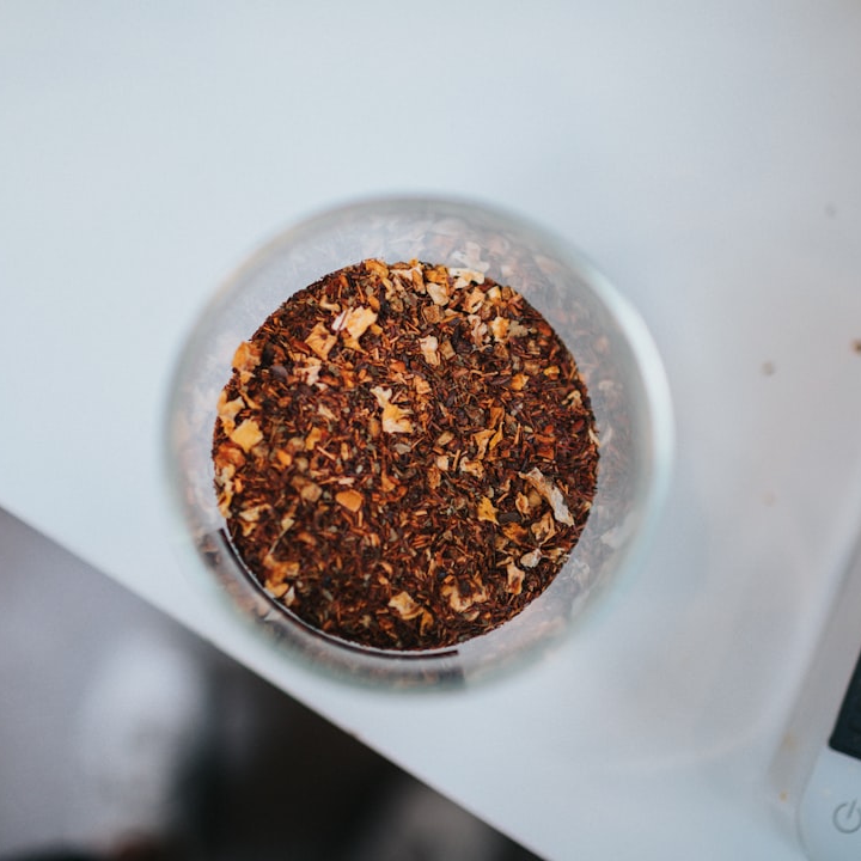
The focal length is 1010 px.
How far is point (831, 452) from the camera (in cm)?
22.2
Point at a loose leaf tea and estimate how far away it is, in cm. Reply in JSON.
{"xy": [403, 453], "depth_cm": 20.0}
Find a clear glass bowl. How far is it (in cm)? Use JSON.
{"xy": [562, 306], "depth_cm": 20.9}
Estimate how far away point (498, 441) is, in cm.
20.0
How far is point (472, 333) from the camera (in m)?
0.201
